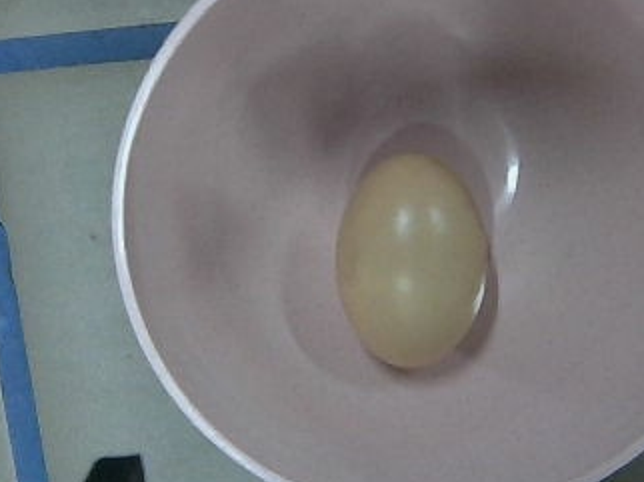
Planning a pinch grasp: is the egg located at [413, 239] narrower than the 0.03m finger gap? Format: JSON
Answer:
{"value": false}
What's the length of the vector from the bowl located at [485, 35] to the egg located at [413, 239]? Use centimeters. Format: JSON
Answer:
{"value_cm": 6.2}
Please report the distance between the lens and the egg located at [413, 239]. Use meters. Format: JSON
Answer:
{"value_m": 0.248}
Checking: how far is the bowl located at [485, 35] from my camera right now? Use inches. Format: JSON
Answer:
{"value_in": 10.3}
